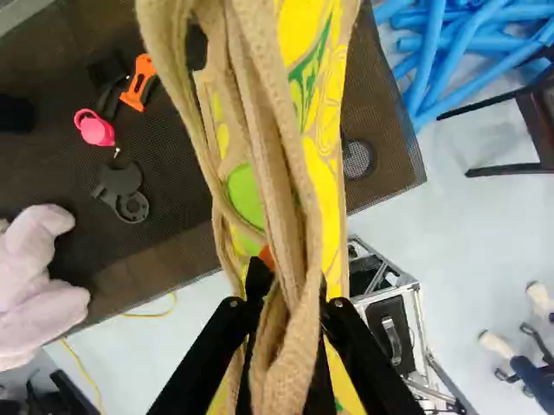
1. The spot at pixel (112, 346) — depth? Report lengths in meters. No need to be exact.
Roughly 1.2 meters.
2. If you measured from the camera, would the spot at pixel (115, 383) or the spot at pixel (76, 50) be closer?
The spot at pixel (76, 50).
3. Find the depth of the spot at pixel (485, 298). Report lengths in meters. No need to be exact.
Roughly 1.3 meters.
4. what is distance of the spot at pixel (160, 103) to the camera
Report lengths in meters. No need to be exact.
Roughly 0.4 meters.
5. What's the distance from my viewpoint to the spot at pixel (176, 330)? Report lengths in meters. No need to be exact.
Roughly 1.2 meters.
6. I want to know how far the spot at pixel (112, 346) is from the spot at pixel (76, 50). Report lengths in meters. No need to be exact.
Roughly 1.6 meters.
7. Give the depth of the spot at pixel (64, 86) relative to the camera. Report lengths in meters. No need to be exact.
Roughly 0.4 meters.
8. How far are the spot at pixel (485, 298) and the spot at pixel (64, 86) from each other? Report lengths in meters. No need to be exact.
Roughly 2.1 meters.
